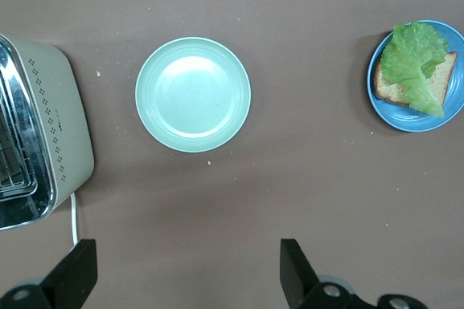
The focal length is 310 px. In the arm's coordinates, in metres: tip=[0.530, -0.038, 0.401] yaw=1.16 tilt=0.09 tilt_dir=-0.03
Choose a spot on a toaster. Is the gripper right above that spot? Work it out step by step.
Toaster: pixel (14, 90)
Spot straight below the gripper: (196, 124)
Offset right in the image ~ -0.212 m
Offset up in the image ~ 0.076 m
Image right, in the arm's axes = (cos(yaw), sin(yaw)) = (cos(1.16), sin(1.16)) = (0.399, 0.917)
Image up, in the arm's axes = (-sin(yaw), cos(yaw)) = (-0.917, 0.399)
Move = offset right * image right + offset up * image up = -0.212 * (0.399, 0.917) + 0.076 * (-0.917, 0.399) = (-0.154, -0.164) m
Goal = tip + move = (0.530, -0.038) + (-0.154, -0.164) = (0.376, -0.202) m
Distance to move = sqrt((-0.154)**2 + (-0.164)**2) = 0.225 m
Lined up (within 0.02 m)? 0.225 >= 0.02, so no
